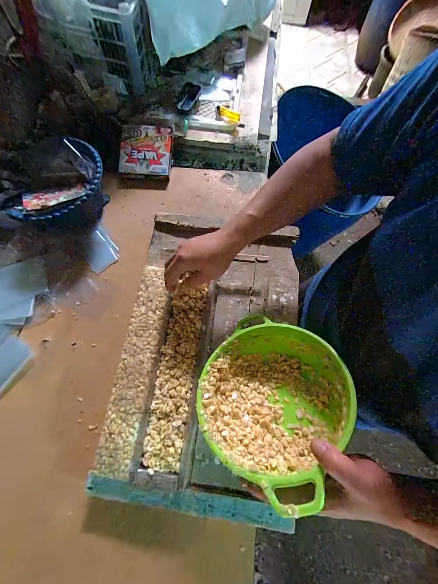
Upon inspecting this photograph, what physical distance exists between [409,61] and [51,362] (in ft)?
7.63

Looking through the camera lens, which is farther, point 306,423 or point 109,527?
point 109,527

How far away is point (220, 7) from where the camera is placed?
0.68 meters

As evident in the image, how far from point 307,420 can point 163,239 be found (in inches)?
18.06

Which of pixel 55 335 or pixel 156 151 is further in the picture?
pixel 156 151

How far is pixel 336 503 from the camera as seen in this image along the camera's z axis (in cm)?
24.6

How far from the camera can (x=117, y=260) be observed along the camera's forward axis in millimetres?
575

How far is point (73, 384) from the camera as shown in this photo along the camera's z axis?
48.0 cm

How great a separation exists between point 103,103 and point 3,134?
27.1 cm

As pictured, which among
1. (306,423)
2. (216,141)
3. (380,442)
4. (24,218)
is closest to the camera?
(380,442)

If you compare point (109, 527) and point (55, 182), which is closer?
point (109, 527)

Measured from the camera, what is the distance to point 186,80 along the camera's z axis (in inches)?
28.26

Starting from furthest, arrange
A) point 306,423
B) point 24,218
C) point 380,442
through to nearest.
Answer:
point 24,218, point 306,423, point 380,442

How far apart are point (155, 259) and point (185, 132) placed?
0.41 metres

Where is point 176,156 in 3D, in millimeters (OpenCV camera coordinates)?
(-122, -386, 665)

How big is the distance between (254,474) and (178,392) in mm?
182

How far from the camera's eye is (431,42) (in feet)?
4.42

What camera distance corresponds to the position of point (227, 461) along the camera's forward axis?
280 mm

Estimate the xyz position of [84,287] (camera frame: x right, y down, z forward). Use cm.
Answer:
(-31.8, -1.1, 54.9)

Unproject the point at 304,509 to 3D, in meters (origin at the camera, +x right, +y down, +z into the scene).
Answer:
(0.085, 0.216, 0.232)

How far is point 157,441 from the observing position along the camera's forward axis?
38.3 cm

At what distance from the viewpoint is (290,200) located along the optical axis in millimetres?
365

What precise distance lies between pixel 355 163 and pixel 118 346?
52.8 centimetres
